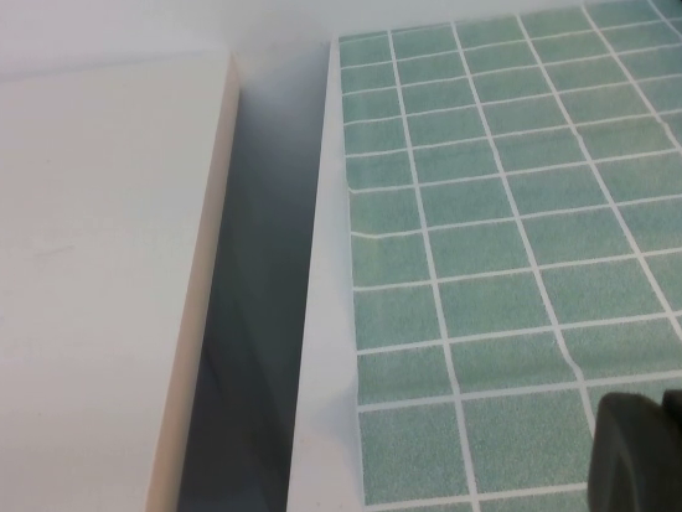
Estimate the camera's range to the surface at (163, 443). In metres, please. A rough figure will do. 0.34 metres
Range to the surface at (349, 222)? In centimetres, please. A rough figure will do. 43 centimetres
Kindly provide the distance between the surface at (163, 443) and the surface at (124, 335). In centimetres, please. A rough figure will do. 7 centimetres
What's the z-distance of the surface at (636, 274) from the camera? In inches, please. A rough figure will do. 14 inches
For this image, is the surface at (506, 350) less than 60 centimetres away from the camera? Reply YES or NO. YES
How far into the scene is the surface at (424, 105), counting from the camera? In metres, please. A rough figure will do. 0.52 metres
